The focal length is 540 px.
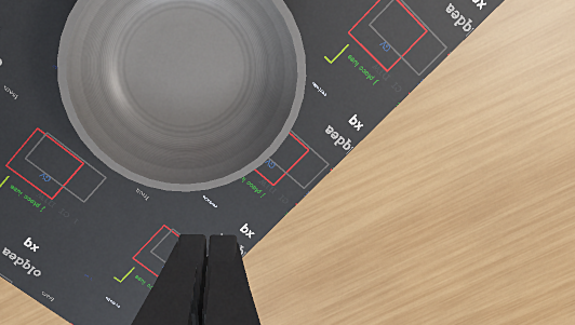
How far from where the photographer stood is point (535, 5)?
235 mm

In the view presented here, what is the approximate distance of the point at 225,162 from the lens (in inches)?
7.96

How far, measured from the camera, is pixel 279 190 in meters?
0.226

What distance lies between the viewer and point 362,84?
215 millimetres

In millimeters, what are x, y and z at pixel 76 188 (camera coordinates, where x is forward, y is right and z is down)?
(213, -86, 11)

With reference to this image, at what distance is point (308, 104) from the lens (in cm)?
21.5

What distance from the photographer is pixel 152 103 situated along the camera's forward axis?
0.659 ft

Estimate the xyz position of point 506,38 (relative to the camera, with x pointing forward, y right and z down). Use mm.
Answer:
(238, 92, -53)

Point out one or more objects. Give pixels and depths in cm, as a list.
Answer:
- bowl (182, 68): 19.8 cm
- book (3, 0): 18.4 cm

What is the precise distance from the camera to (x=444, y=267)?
10.82 inches

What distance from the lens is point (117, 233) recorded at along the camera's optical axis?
0.222m
